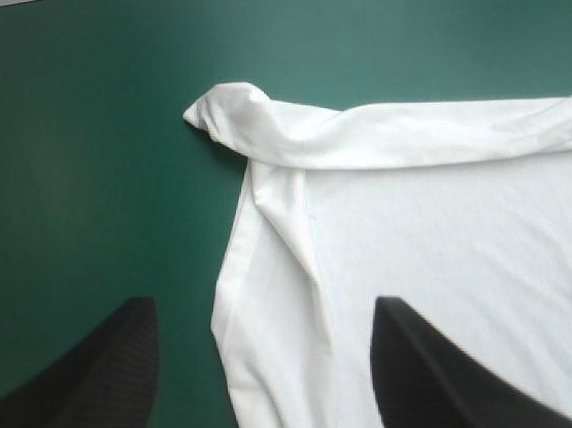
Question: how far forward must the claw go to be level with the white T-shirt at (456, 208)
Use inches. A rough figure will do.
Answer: Roughly 12 in.

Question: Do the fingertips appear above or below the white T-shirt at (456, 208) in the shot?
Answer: The fingertips appear below the white T-shirt at (456, 208) in the shot.

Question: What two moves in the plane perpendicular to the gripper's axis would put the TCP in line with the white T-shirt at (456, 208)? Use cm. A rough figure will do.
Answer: To center the white T-shirt at (456, 208) on the tool axis, the gripper moves 17 cm right and 9 cm down.

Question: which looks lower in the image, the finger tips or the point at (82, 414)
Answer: The point at (82, 414) is lower in the image.

